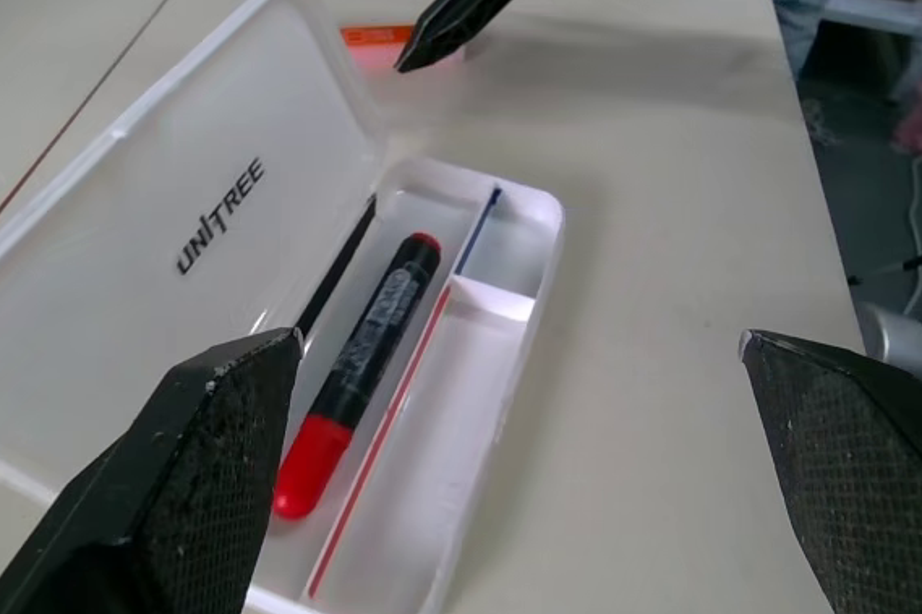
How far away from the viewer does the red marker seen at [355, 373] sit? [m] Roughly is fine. About 0.23 meters
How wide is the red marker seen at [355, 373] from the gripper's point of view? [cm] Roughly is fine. About 2 centimeters
